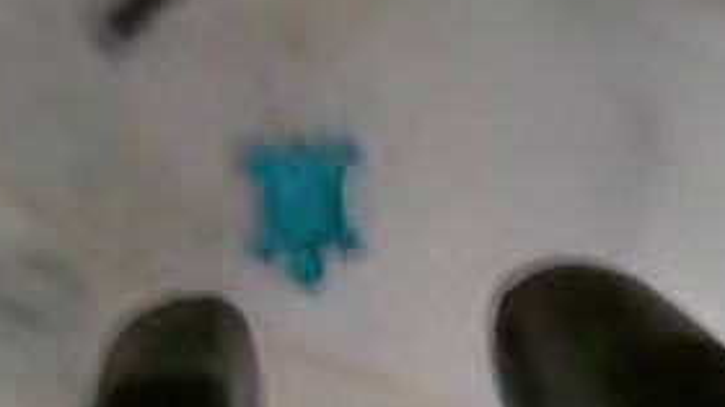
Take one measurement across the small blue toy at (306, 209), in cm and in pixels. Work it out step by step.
Physical span ≈ 9.3 cm
Edges: (300, 140), (314, 292)
Span in pixels = sqrt((314 - 300)^2 + (292 - 140)^2) = 153 px
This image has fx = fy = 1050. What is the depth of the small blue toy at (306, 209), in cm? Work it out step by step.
Distance = focal length * physical span / span in pixels = 1050 * 9.3 / 153 = 63.8 cm
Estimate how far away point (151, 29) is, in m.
0.66
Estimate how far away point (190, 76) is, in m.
0.66
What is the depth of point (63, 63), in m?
0.67
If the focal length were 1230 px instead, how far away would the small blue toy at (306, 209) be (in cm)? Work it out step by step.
Distance = focal length * physical span / span in pixels = 1230 * 9.3 / 153 = 74.8 cm
